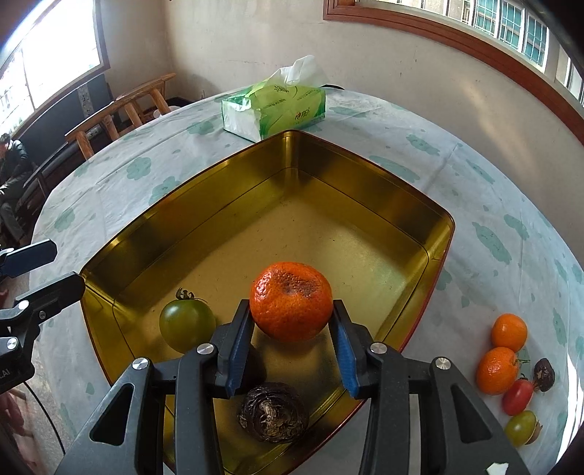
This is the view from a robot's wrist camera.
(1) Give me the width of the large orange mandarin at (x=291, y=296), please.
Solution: 4 cm
